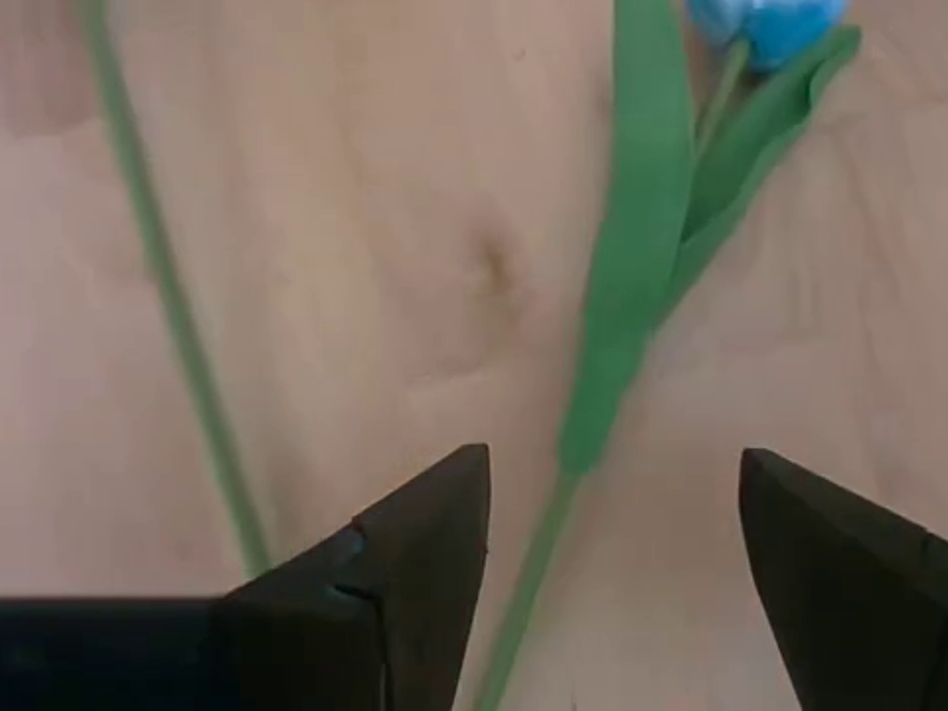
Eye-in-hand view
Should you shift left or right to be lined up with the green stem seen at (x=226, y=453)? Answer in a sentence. In this image, the green stem seen at (x=226, y=453) sits on the gripper's left.
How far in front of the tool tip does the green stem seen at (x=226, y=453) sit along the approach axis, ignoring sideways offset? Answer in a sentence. To be level with the green stem seen at (x=226, y=453), the gripper must still advance 3.4 centimeters.
